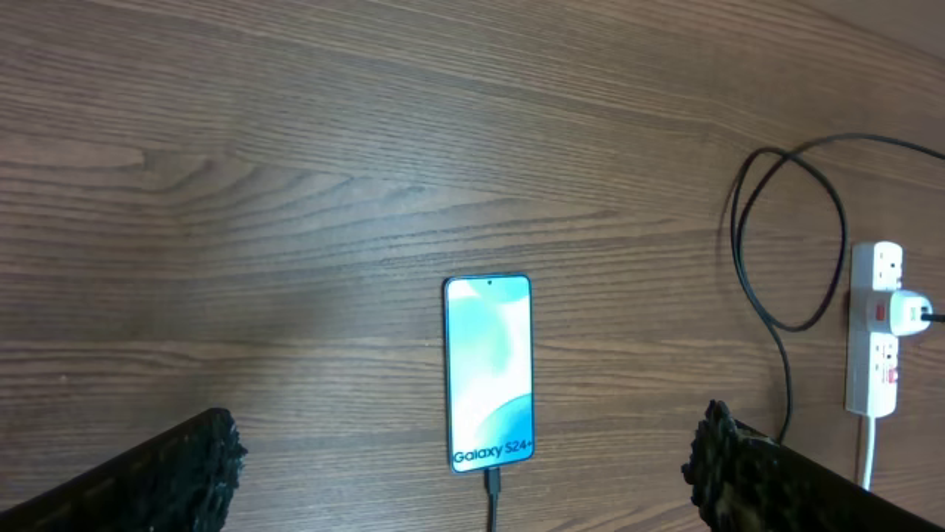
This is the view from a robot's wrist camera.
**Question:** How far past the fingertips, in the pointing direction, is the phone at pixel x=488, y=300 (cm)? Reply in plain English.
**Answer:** The remaining forward travel before the fingers are even with the phone is 26.8 cm.

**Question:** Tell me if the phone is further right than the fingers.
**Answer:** yep

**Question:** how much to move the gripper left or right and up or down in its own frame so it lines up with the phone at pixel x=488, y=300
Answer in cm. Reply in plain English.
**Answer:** The in-plane displacement from the gripper axis to the phone at pixel x=488, y=300 amounts to 1.2 cm right and 12.4 cm down.

